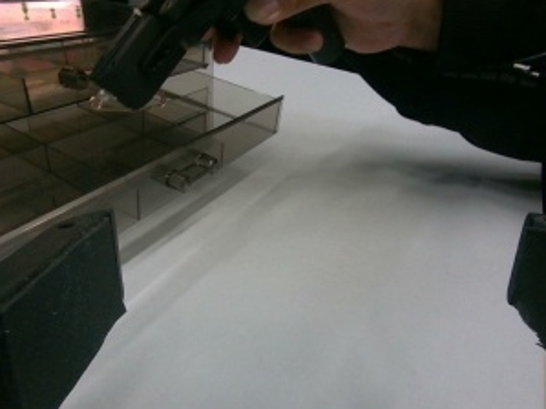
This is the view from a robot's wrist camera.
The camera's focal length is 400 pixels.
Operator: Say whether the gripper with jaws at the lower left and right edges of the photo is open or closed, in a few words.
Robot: It is open
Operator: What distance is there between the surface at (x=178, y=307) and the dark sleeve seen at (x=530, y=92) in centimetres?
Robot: approx 26.3 centimeters
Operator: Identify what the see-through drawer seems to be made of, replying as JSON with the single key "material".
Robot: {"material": "plastic"}
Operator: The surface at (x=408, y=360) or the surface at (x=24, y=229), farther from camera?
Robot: That would be the surface at (x=408, y=360).
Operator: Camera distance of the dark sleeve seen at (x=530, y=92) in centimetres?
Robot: Approximately 26.3 centimeters.
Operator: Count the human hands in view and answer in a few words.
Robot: One hand
